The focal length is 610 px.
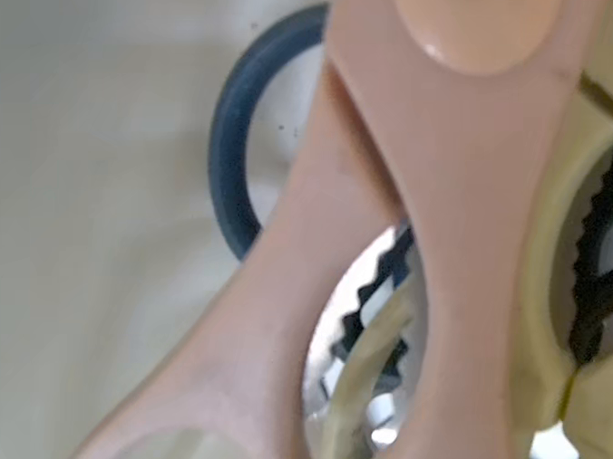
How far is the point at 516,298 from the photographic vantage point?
69mm

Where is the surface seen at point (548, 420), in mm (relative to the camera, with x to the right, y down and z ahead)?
(36, 27, 85)

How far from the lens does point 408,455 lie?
7.9 centimetres

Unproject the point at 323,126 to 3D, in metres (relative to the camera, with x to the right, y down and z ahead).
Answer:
(0.003, -0.011, 0.076)

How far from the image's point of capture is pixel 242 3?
0.126 m

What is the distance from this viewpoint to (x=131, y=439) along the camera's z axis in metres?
0.094

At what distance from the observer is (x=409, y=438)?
3.11 inches

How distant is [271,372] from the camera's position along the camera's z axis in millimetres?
86

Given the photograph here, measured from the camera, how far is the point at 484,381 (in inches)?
2.87

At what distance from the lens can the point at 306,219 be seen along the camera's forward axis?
3.11 inches

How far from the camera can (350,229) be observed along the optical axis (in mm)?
77
